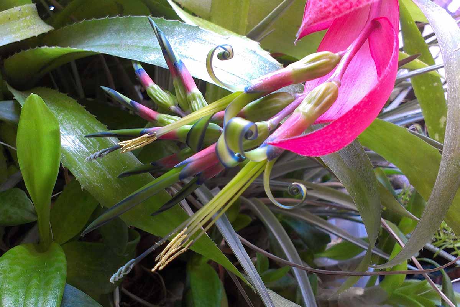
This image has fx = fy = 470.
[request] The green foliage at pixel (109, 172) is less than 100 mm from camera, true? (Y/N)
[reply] N
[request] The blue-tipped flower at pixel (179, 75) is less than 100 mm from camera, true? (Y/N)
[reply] N
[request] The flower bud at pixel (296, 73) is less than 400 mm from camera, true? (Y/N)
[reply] Y
